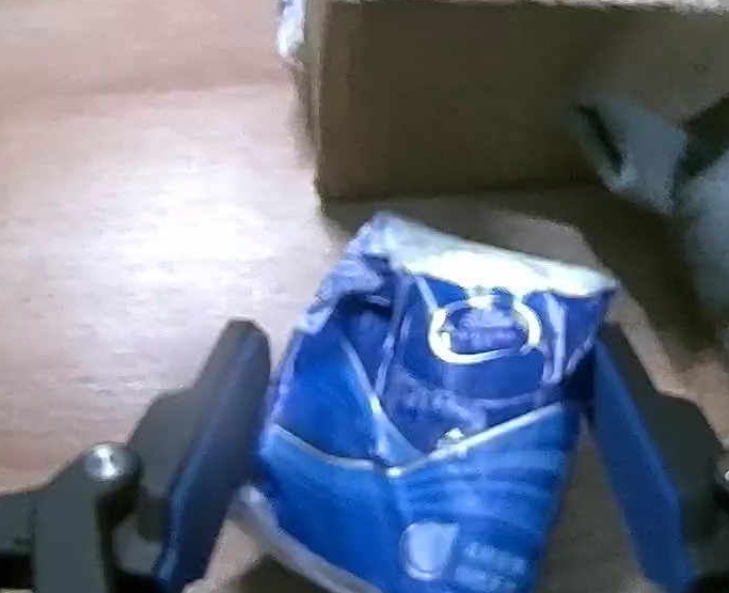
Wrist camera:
- Of the two, pixel (645, 463) and pixel (132, 122), which one is farther back?
- pixel (132, 122)
- For pixel (264, 34) and pixel (606, 40), which is farther from the camera?
- pixel (264, 34)
- How far does pixel (132, 122) sit from pixel (564, 302)?
- 141 mm
- In terms of distance from the camera, by what margin does pixel (235, 180) exceed pixel (564, 302)?
- 66 mm
- How far apart are pixel (264, 34) and pixel (645, 463) in real space, point to point?
- 191 mm
- Is the separation between pixel (433, 545) and the camera under 38 mm? Return a boolean.
- false
